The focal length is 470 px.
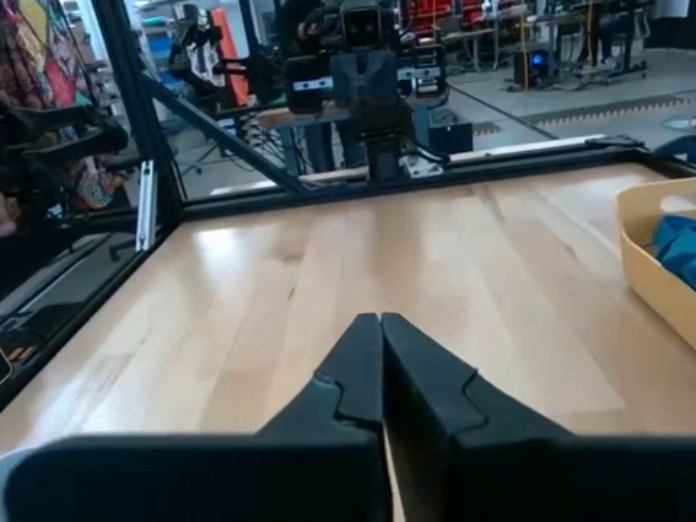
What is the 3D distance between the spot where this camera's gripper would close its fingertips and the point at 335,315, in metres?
0.331

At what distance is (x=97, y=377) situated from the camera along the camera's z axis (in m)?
0.399

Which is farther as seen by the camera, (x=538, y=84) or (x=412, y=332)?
(x=538, y=84)

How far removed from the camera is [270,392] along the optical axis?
0.352m

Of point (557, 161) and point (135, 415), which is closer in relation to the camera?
point (135, 415)

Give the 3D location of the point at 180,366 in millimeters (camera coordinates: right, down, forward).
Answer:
(-144, 90, 398)

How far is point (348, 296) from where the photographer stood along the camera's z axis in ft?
1.531

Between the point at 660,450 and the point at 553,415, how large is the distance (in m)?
0.292

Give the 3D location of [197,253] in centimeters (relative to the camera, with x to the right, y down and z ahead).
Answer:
(-20.6, -1.1, 63.7)

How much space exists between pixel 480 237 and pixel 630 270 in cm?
17.5

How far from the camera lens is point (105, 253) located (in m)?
0.696

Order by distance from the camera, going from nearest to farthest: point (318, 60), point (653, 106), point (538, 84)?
point (318, 60)
point (653, 106)
point (538, 84)

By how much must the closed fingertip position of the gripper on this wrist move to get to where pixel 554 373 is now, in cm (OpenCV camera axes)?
(13.6, 5.9, 22.0)

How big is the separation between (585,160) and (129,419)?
694 millimetres

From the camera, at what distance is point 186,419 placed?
336 millimetres

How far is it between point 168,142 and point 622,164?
2.254 ft

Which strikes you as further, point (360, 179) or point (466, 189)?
point (360, 179)

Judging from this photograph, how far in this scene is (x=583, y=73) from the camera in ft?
15.718

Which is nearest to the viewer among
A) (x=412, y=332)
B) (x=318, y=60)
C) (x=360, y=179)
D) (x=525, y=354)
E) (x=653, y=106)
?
(x=412, y=332)

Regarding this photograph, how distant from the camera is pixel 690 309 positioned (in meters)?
0.312

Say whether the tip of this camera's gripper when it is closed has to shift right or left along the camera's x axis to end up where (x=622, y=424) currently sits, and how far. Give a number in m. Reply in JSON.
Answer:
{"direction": "right", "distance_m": 0.156}

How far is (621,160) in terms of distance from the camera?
712mm

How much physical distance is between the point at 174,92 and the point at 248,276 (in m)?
0.346

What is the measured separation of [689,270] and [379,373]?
0.283 m

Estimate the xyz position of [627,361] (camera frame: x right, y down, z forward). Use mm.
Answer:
(191, 69, 330)

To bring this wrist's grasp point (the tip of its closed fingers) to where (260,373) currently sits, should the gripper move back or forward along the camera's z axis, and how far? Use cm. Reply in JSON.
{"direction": "forward", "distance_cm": 26.5}

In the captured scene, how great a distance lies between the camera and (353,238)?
598mm
